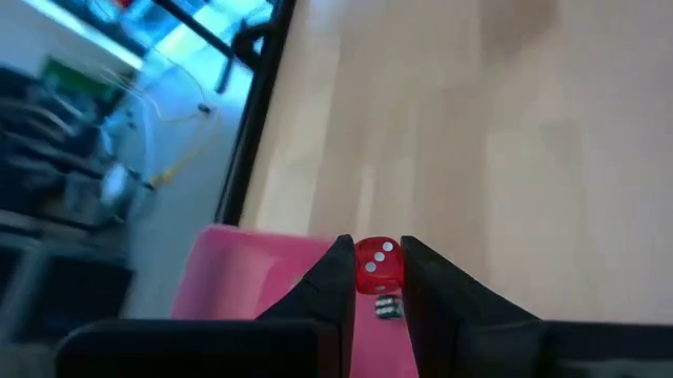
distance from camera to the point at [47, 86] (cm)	314.6
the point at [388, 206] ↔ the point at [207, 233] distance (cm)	13.8
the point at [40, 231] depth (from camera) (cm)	266.3
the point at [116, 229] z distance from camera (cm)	279.5
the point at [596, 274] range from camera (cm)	16.6
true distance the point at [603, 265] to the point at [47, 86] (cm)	425.2
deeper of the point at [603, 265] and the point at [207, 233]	point at [207, 233]
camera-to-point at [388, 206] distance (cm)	25.7
